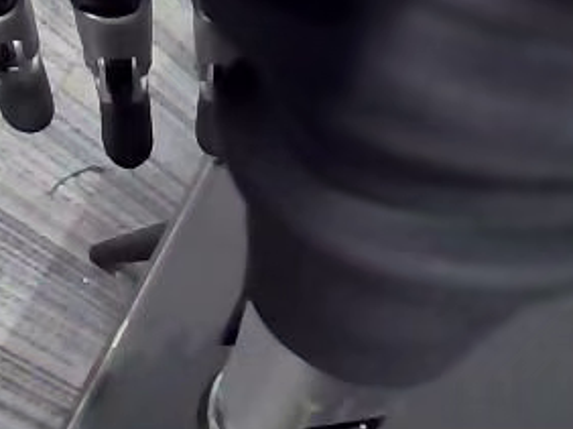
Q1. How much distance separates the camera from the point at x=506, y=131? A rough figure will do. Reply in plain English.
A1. From the viewpoint of this photo, the point at x=506, y=131 is 68 millimetres away.

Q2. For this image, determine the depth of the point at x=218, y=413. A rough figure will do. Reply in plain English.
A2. Judging by eye, the point at x=218, y=413 is 136 millimetres from the camera.

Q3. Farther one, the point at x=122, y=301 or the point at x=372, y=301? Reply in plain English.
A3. Between the point at x=122, y=301 and the point at x=372, y=301, the one lying at greater depth is the point at x=122, y=301.

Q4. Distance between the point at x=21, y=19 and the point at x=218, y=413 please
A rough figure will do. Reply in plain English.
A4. The real-world distance between the point at x=21, y=19 and the point at x=218, y=413 is approximately 98 millimetres.

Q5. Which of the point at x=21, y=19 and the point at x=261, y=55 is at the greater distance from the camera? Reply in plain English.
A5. Of the point at x=21, y=19 and the point at x=261, y=55, the camera is farther from the point at x=21, y=19.

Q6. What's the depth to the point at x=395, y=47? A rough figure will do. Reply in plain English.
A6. Relative to the camera, the point at x=395, y=47 sits at a depth of 63 millimetres.

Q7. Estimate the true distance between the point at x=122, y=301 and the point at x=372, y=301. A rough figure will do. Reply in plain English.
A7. Taking depth into account, the point at x=122, y=301 and the point at x=372, y=301 are 572 millimetres apart.

